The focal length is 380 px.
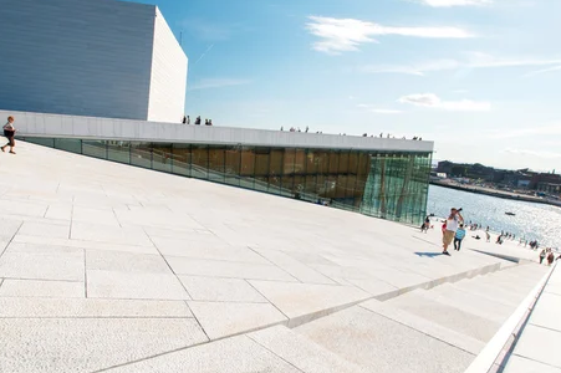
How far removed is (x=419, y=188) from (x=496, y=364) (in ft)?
129

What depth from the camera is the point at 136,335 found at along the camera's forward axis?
9.30 feet

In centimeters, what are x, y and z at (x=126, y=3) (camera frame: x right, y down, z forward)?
(-1285, -1520, 3145)

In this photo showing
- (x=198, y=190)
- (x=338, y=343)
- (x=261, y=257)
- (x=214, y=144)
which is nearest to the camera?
(x=338, y=343)

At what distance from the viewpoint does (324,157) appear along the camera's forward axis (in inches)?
1303

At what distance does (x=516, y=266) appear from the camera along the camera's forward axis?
14.2m

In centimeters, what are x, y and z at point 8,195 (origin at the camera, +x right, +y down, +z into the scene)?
(-524, 18, 705)

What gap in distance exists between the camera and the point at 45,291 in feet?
10.9

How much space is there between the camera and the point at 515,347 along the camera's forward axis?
236 cm

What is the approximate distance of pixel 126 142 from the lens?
22545 mm

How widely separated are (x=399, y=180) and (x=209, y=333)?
3693 centimetres

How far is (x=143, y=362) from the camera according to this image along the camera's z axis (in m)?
2.47

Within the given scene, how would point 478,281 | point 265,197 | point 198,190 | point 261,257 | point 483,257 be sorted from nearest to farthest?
point 261,257, point 478,281, point 483,257, point 198,190, point 265,197

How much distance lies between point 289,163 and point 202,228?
74.3ft

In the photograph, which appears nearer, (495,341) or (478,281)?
(495,341)

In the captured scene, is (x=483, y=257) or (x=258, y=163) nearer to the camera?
(x=483, y=257)

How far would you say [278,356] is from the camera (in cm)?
282

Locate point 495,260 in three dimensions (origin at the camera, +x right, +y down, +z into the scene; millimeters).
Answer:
(7258, 2522, 13276)

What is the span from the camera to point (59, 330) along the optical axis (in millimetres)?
2714

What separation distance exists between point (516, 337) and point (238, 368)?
6.32 feet

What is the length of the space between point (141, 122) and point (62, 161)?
759 centimetres

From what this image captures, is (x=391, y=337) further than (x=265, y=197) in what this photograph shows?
No

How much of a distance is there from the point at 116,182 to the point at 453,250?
12.0 meters
